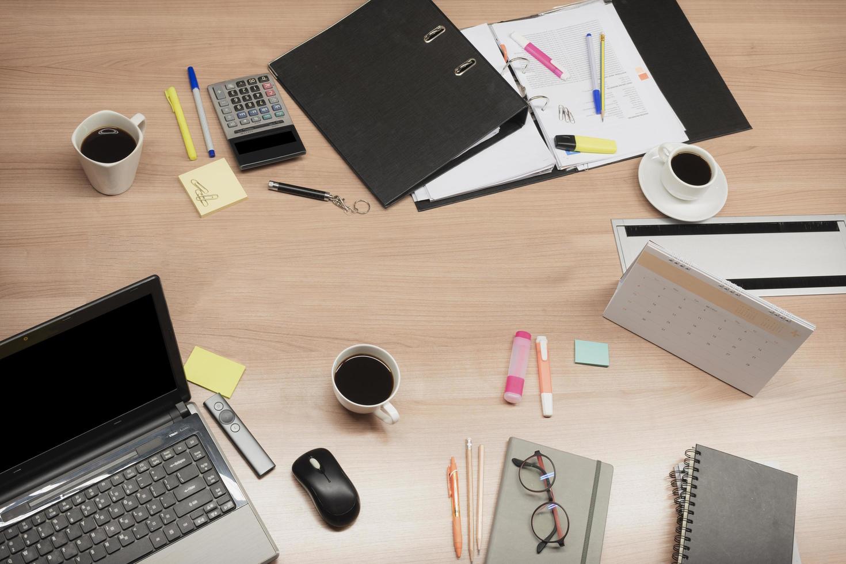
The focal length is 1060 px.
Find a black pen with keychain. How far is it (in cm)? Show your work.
Position in the image: (320, 197)
Edge pixels: (267, 183), (369, 210)
Apparent span = √((369 − 267)² + (210 − 183)²) = 106 px
Physical span ≈ 15.3 cm
Distance = focal length × physical span ÷ apparent span = 1060 × 15.3 ÷ 106 = 153.0 cm
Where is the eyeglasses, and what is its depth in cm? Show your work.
Position in the image: (548, 510)
Edge pixels: (531, 455), (555, 544)
Apparent span = √((555 − 531)² + (544 − 455)²) = 92 px
Physical span ≈ 11.8 cm
Distance = focal length × physical span ÷ apparent span = 1060 × 11.8 ÷ 92 = 136.0 cm
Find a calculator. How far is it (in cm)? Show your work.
Position in the image: (255, 121)
Edge pixels: (228, 80), (282, 160)
Apparent span = √((282 − 228)² + (160 − 80)²) = 97 px
Physical span ≈ 14.3 cm
Distance = focal length × physical span ÷ apparent span = 1060 × 14.3 ÷ 97 = 156.3 cm
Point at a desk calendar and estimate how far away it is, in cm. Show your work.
Position in the image: (705, 320)
Edge pixels: (620, 280), (788, 358)
Apparent span = √((788 − 620)² + (358 − 280)²) = 185 px
Physical span ≈ 24.7 cm
Distance = focal length × physical span ÷ apparent span = 1060 × 24.7 ÷ 185 = 141.5 cm
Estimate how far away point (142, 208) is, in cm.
151.4
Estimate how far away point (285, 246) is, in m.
1.52
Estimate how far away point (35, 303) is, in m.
1.43
